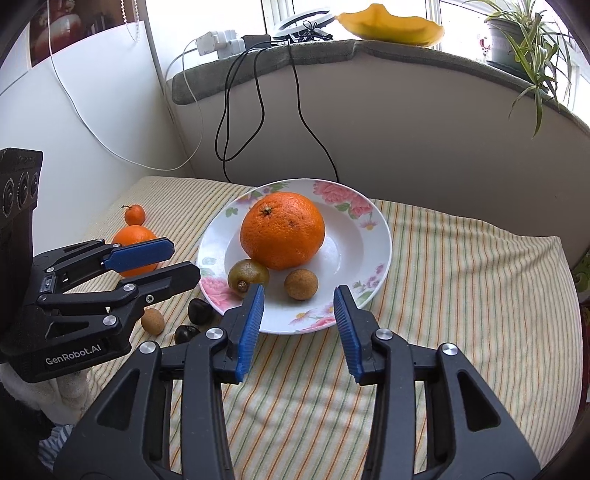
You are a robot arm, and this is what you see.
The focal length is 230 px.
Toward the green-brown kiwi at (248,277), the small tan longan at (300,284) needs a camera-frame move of 4.0 cm to the left, 0.6 cm up and 0.6 cm back.
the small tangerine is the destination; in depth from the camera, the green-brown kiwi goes farther
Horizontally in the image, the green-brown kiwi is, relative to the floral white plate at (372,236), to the left.
